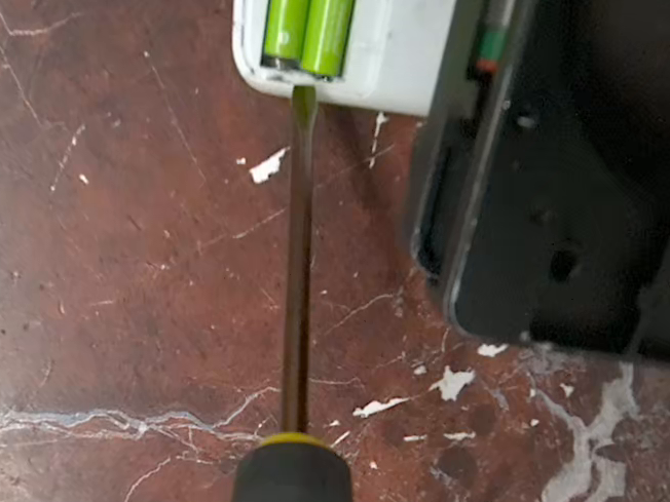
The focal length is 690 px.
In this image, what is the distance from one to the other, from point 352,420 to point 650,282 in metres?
0.114

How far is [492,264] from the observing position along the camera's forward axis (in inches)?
4.33

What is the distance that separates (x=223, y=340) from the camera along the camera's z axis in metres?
0.199

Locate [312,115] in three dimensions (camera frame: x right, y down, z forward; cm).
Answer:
(-0.7, -2.9, 18.0)

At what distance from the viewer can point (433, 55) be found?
0.185 metres

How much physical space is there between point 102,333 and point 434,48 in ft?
0.365

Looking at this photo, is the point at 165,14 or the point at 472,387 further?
the point at 472,387

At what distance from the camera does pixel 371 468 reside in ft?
0.699

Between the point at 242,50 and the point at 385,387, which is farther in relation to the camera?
the point at 385,387

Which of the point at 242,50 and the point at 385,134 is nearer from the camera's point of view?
the point at 242,50

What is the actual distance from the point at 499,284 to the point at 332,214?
3.81 inches

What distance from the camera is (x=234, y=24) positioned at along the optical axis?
184 millimetres

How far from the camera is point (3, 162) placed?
0.599 feet

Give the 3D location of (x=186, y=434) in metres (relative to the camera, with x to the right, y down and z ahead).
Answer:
(-0.045, 0.052, 0.199)

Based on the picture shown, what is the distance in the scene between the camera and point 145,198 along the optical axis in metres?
0.191

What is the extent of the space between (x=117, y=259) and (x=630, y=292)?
0.428 feet

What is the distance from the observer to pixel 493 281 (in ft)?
0.363

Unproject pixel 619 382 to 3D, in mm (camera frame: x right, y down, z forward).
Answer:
(90, 41, 229)

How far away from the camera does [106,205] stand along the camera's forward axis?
0.620ft

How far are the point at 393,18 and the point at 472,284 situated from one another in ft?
0.300

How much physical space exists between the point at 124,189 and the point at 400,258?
0.262 feet
